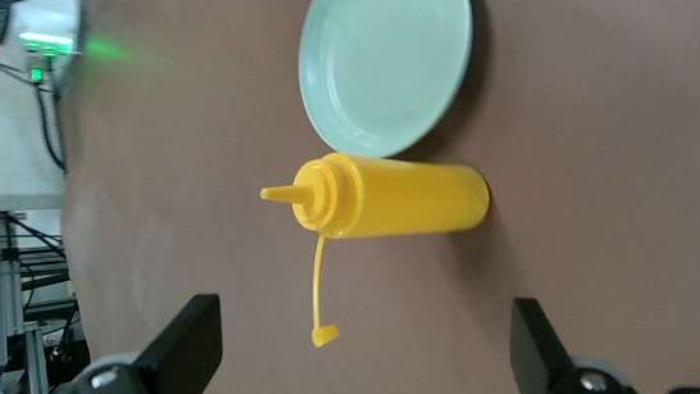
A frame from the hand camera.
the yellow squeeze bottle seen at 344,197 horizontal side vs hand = left
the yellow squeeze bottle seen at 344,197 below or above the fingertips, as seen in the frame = above
